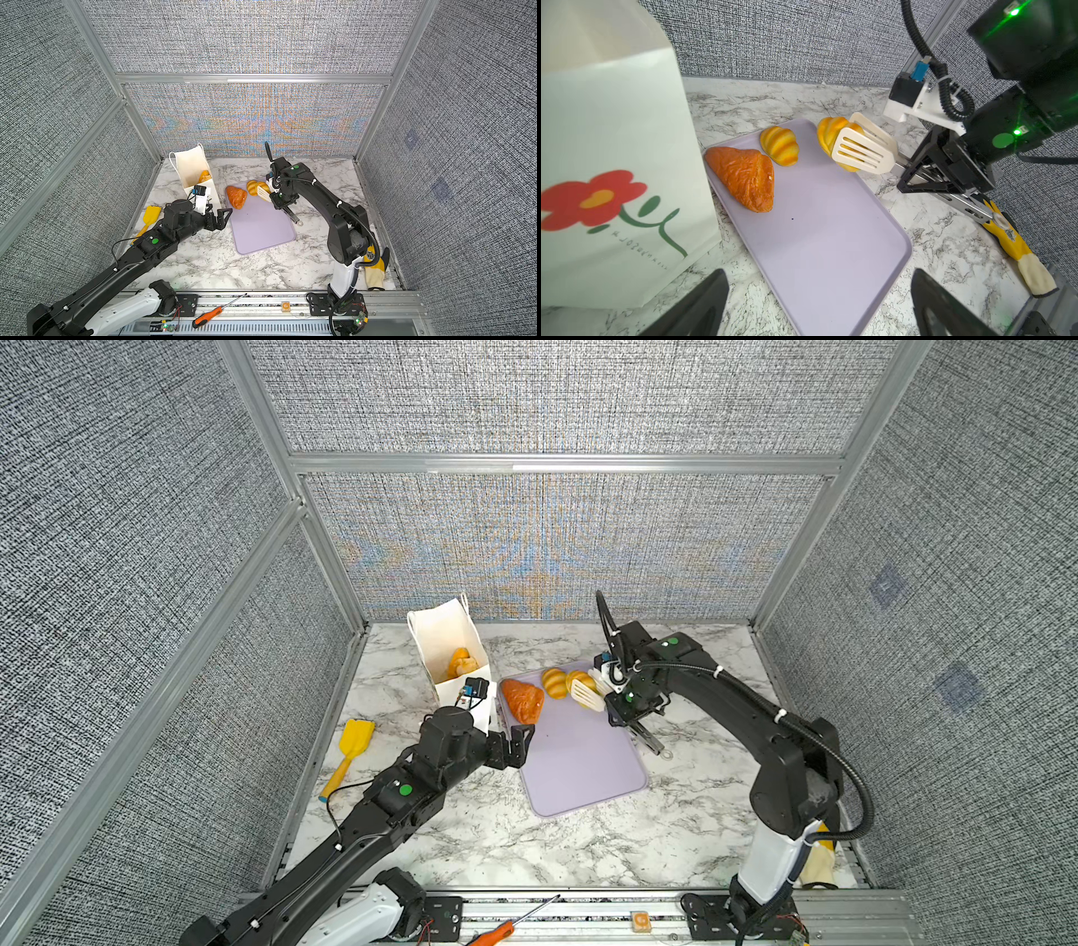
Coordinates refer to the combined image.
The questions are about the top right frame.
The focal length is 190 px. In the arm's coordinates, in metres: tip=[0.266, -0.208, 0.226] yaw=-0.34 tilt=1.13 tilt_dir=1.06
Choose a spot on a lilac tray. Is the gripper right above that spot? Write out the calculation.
Lilac tray: at (831, 247)
Spot straight below the gripper: (764, 306)
Error right in the image ≈ 0.104 m
Error up in the image ≈ 0.082 m
Image right, in the arm's axes = (cos(yaw), sin(yaw)) = (cos(-0.34), sin(-0.34)) = (0.943, -0.333)
Image up, in the arm's axes = (-sin(yaw), cos(yaw)) = (0.333, 0.943)
Move = error right × image right + error up × image up = 0.104 × (0.943, -0.333) + 0.082 × (0.333, 0.943) = (0.125, 0.043) m
New position = tip + move = (0.266, -0.208) + (0.125, 0.043) = (0.391, -0.165) m
Distance to move = √(0.125² + 0.043²) = 0.132 m
Lined up (within 0.02 m)? 0.132 ≥ 0.02, so no
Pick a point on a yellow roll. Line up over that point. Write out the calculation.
Yellow roll: at (826, 131)
Spot straight below the gripper: (764, 306)
Error right in the image ≈ 0.047 m
Error up in the image ≈ 0.201 m
Image right, in the arm's axes = (cos(yaw), sin(yaw)) = (cos(-0.34), sin(-0.34)) = (0.943, -0.333)
Image up, in the arm's axes = (-sin(yaw), cos(yaw)) = (0.333, 0.943)
Move = error right × image right + error up × image up = 0.047 × (0.943, -0.333) + 0.201 × (0.333, 0.943) = (0.111, 0.174) m
New position = tip + move = (0.266, -0.208) + (0.111, 0.174) = (0.377, -0.034) m
Distance to move = √(0.111² + 0.174²) = 0.206 m
Already lined up (within 0.02 m)? 0.206 ≥ 0.02, so no
